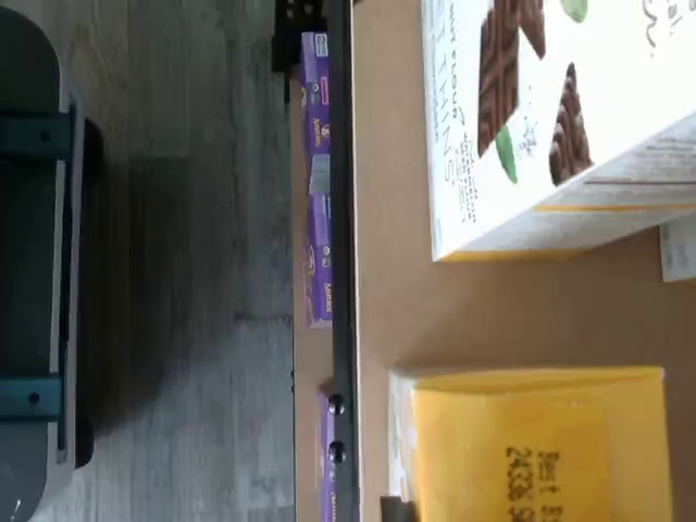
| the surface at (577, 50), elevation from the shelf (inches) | 5.2 |
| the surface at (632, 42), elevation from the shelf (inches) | 5.9 |
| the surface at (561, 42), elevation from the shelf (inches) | 4.9 |
